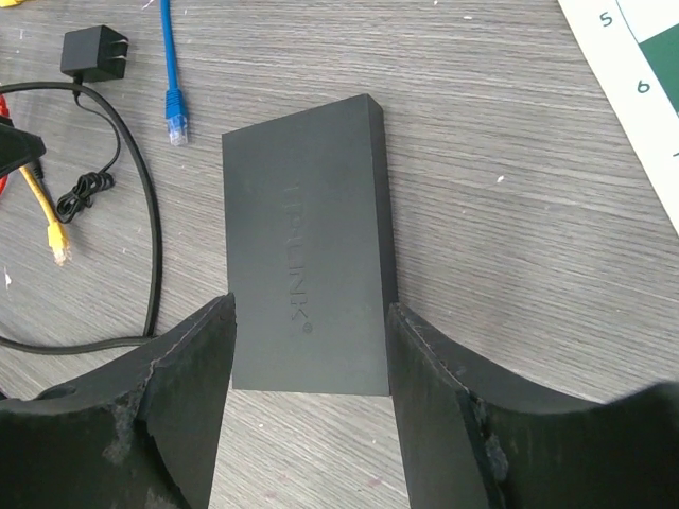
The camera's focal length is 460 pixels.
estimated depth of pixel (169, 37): 34.3 centimeters
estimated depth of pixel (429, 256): 25.1 centimeters
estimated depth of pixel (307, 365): 25.1 centimeters
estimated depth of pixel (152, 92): 35.2 centimeters
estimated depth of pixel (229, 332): 13.7 centimeters
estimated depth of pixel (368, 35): 27.5 centimeters
